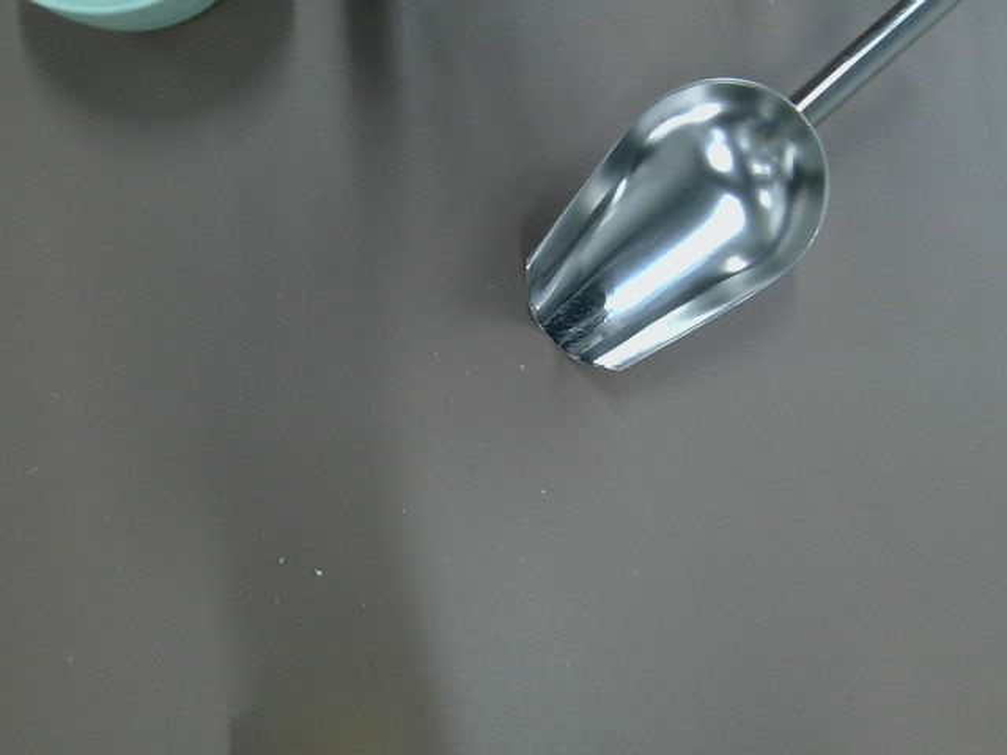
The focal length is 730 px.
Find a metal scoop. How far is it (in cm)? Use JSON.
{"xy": [700, 208], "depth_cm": 34.2}
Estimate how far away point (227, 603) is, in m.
0.36
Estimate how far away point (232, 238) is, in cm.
36.2
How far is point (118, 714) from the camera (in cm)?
35.8
